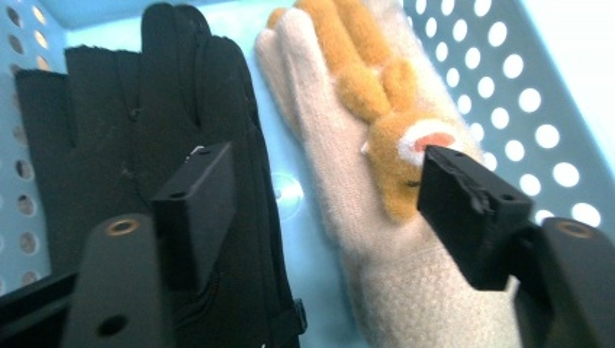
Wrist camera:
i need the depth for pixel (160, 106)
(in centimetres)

13.5 cm

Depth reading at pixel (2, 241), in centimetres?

10.9 cm

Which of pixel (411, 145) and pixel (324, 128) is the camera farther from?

pixel (324, 128)

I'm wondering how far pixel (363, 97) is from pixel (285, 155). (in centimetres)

5.5 cm

